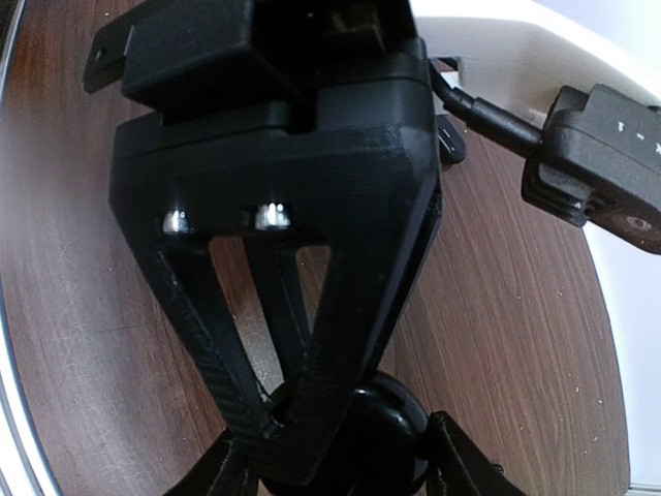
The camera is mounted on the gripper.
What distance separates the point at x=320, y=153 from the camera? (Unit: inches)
2.0 inches
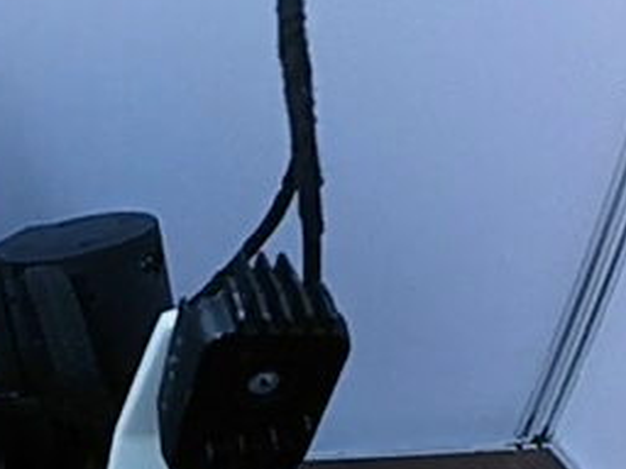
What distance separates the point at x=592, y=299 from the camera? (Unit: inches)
34.1 inches
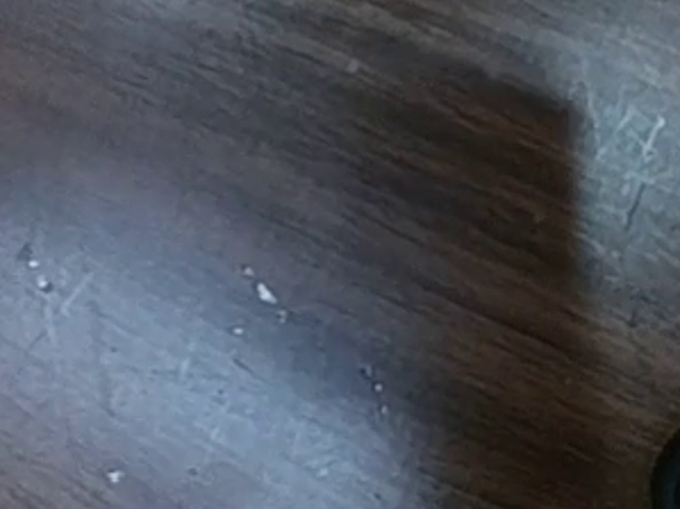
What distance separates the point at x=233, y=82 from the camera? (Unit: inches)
5.0 inches
